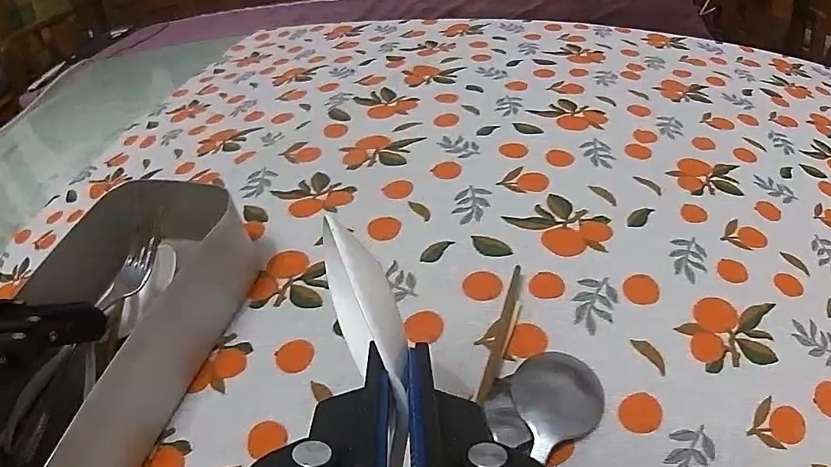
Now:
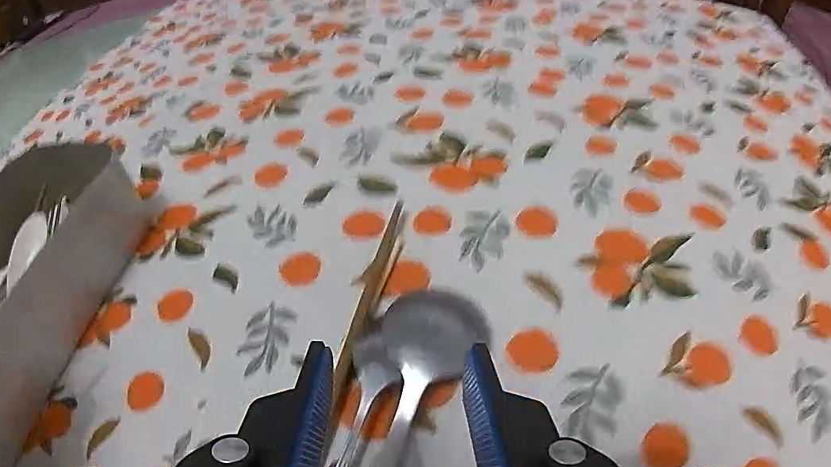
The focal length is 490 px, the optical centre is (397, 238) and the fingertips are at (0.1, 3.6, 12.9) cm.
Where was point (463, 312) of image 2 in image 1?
[580, 376]
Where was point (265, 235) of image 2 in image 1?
[384, 289]
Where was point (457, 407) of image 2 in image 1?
[574, 463]
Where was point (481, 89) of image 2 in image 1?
[581, 149]
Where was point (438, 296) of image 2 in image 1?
[556, 360]
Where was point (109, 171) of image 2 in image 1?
[227, 216]
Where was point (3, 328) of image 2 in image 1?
[118, 372]
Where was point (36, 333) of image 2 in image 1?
[149, 376]
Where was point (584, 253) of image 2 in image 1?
[683, 321]
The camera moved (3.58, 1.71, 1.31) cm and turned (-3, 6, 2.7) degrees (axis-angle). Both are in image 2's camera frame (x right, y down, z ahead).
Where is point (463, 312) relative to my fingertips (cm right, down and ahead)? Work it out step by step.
In image 1: (580, 376)
Lens distortion: too large to triangulate
Depth by eye ≈ 20.5 cm
Right of the camera = (x − centre x) × depth / focal length = (463 − 397) × 20.5 / 490 = 2.8 cm
Down from the camera = (y − centre y) × depth / focal length = (312 − 238) × 20.5 / 490 = 3.1 cm
From the fingertips = (right, down, depth) − fingertips = (2.8, 3.1, 20.5) − (0.1, 3.6, 12.9) = (2.7, -0.5, 7.6) cm
Would closing now pinch that exact spot? no
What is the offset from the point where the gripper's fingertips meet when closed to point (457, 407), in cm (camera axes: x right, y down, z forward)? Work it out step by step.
In image 1: (574, 463)
Lens distortion: too large to triangulate
Depth by eye ≈ 17.7 cm
Right of the camera ≈ 2.3 cm
Down from the camera ≈ 6.4 cm
From the fingertips = (right, down, depth) − fingertips = (2.3, 6.4, 17.7) − (0.1, 3.6, 12.9) = (2.2, 2.8, 4.8) cm
Would closing now pinch that exact spot? no
